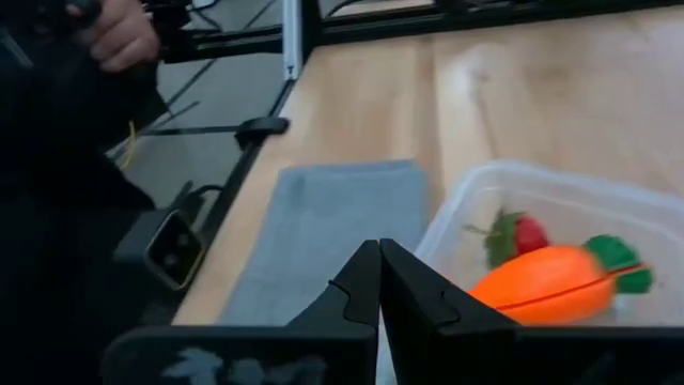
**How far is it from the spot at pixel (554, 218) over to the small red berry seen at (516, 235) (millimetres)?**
About 53 millimetres, straight-line.

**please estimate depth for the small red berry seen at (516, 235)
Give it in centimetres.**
The camera is 19.9 centimetres from the small red berry seen at (516, 235).

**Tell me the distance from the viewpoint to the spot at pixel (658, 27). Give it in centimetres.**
About 38.8 centimetres from the camera.

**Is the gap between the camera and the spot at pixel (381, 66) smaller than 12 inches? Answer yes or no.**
no

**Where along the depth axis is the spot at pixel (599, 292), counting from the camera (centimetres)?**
Looks like 16.9 centimetres.

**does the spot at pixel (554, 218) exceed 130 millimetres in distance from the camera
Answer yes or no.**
yes

